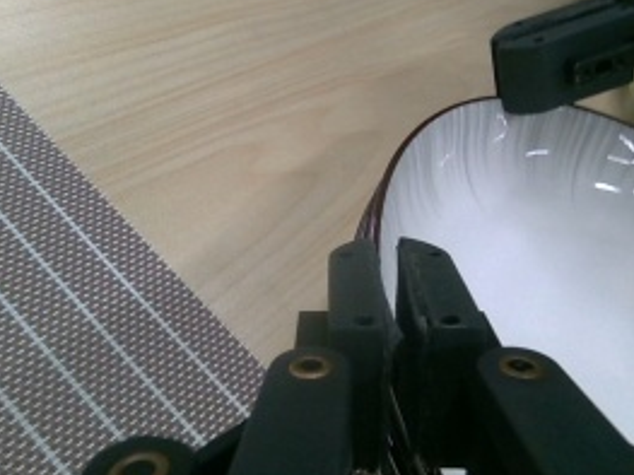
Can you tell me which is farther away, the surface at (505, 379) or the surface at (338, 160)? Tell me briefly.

The more distant is the surface at (338, 160).

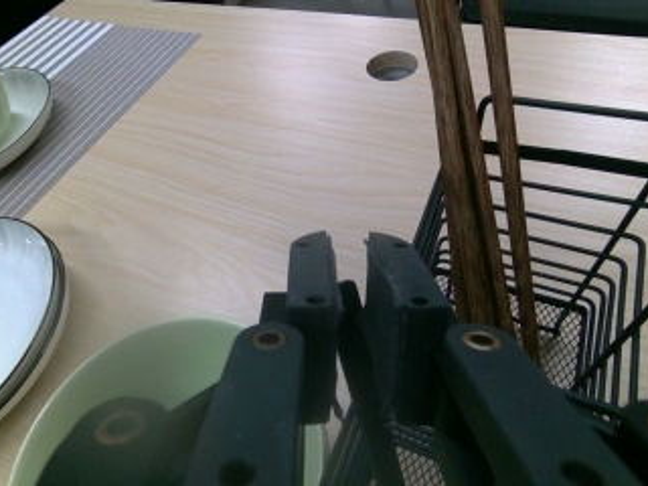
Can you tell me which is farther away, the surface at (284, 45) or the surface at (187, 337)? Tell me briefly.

The more distant is the surface at (284, 45).

